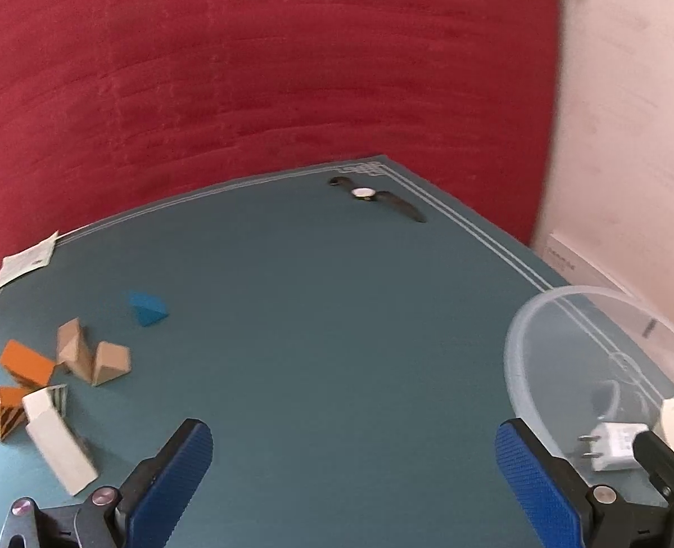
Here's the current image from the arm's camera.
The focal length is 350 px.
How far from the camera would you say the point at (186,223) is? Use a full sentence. The point at (186,223) sits 453 mm from the camera.
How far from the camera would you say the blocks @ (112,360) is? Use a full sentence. The blocks @ (112,360) sits 235 mm from the camera.
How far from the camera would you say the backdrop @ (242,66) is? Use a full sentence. The backdrop @ (242,66) sits 491 mm from the camera.
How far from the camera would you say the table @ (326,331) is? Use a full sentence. The table @ (326,331) sits 271 mm from the camera.
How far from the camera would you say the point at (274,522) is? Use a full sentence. The point at (274,522) sits 149 mm from the camera.
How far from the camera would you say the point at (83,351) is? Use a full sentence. The point at (83,351) sits 234 mm from the camera.
